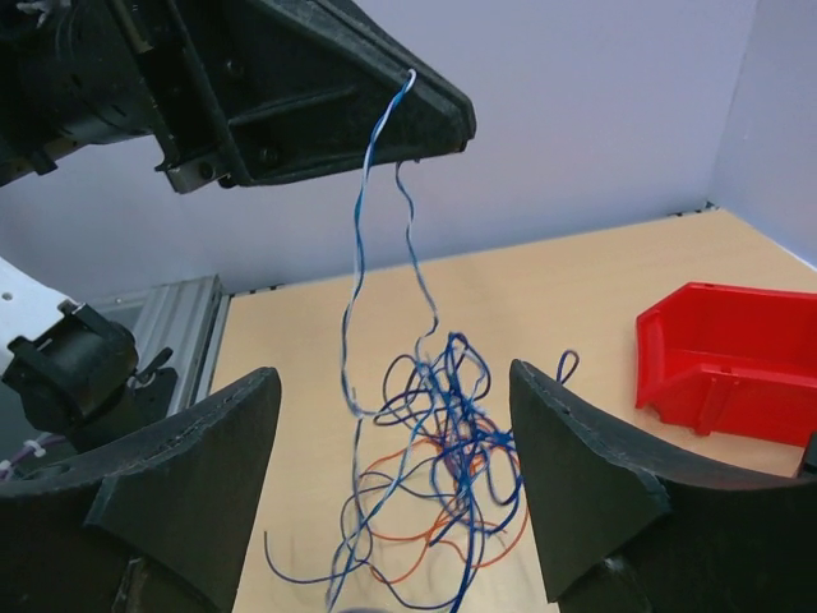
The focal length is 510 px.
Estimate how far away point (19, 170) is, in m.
0.25
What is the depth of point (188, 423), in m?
0.10
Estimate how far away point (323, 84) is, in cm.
16.0
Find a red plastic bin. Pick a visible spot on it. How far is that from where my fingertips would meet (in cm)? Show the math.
Where the fingertips would meet: pixel (393, 375), depth ≈ 14.9 cm
Red plastic bin: pixel (728, 354), depth ≈ 48.4 cm
Forward = object depth − fingertip depth = 48.4 − 14.9 = 33.5 cm
Right of the fingertips ≈ 31.2 cm
Down from the fingertips ≈ 2.4 cm
Total distance = √(forward² + right² + down²) = √(33.5² + 31.2² + 2.4²) = 45.8 cm
